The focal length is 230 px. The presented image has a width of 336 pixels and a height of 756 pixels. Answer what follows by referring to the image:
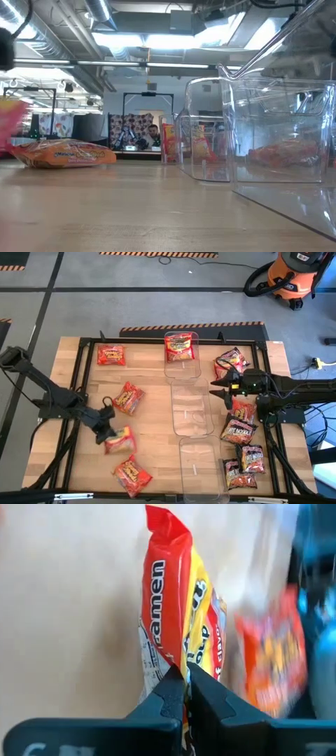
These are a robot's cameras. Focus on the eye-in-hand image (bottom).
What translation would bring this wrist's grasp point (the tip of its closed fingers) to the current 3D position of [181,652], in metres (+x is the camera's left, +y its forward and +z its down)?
(0.001, -0.015, -0.011)

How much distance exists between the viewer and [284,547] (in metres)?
0.35

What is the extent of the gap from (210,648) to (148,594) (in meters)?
0.04

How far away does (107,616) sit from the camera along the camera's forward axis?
16.2 cm

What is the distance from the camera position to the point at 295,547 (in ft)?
1.24

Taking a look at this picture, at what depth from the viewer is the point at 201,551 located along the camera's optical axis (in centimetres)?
23.3

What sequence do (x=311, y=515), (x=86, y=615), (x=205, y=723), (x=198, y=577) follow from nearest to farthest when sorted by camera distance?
(x=205, y=723), (x=198, y=577), (x=86, y=615), (x=311, y=515)

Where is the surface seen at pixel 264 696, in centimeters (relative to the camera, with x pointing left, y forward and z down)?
(-10.0, 23.8, 7.0)

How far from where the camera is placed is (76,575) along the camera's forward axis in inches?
5.91

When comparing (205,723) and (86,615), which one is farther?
(86,615)

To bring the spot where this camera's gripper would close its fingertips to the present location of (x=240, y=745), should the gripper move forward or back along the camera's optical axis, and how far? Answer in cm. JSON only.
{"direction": "back", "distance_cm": 6.3}

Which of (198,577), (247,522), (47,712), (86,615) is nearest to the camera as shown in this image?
(198,577)

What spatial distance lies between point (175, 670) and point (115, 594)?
94 mm

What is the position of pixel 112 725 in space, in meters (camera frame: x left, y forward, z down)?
(0.009, 0.035, 0.015)

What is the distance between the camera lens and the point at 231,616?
0.25m

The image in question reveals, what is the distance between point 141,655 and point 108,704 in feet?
0.14

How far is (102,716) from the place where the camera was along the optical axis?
0.500 ft

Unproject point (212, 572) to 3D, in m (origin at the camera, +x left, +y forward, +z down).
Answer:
(-0.046, 0.240, -0.061)

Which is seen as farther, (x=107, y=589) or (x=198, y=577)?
(x=107, y=589)

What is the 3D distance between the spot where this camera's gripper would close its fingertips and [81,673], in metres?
0.07

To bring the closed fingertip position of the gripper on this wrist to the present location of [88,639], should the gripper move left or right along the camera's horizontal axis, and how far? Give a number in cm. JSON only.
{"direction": "left", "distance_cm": 6.1}

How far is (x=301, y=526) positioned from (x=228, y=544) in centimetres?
23.3

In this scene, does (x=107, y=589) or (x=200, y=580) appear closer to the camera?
(x=200, y=580)

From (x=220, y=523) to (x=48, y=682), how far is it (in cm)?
23.6

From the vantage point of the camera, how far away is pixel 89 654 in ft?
0.49

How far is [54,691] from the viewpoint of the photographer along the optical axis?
13.5cm

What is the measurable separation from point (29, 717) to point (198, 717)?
0.10 m
